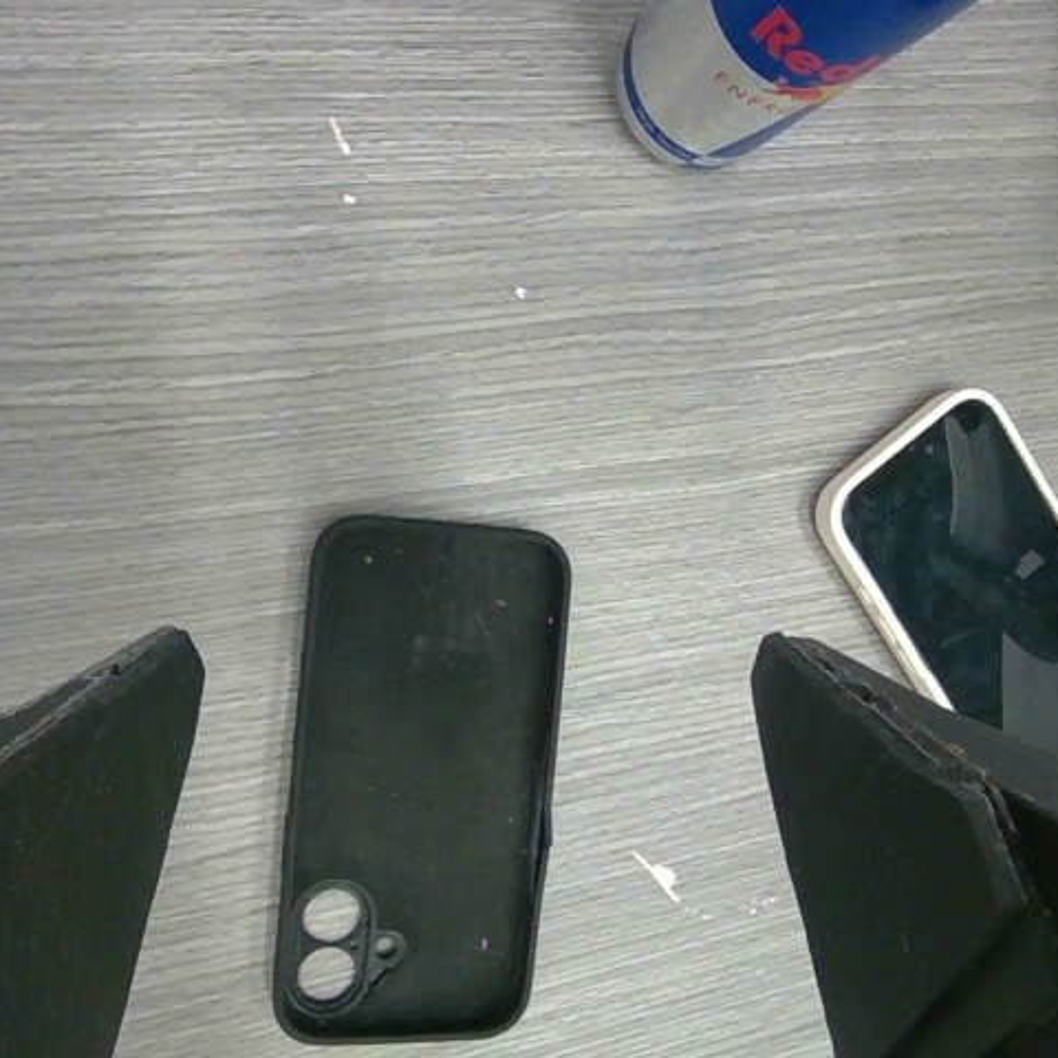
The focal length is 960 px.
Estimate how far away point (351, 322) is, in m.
0.273
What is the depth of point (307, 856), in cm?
27.2
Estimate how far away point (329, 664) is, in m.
0.271
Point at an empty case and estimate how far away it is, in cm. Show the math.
Position in the image: (424, 772)
Opposite edges: (288, 773), (552, 797)
Size in the image = sqrt((552 - 288)**2 + (797 - 773)**2) = 265 px
True size ~ 7.8 cm
Depth = focal length * true size / size in the image = 960 * 7.8 / 265 = 28.3 cm
